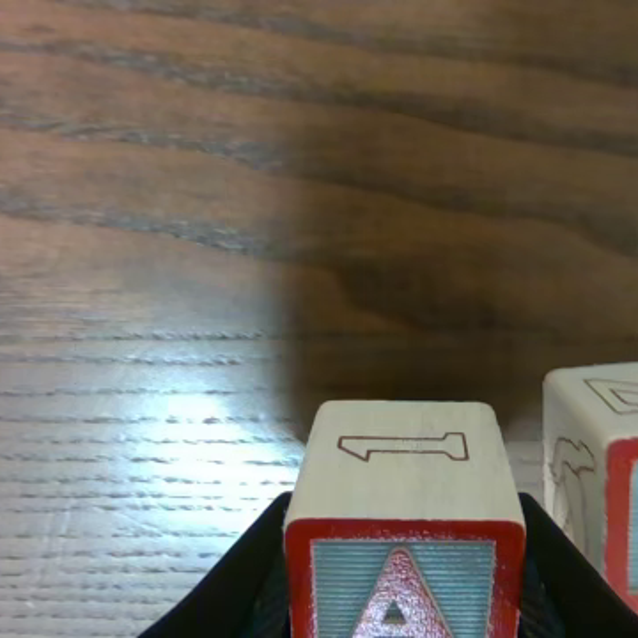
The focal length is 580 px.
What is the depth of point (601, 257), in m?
0.105
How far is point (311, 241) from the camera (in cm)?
10.2
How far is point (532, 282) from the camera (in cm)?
10.5
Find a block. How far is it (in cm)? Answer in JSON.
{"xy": [404, 521], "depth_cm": 7.1}
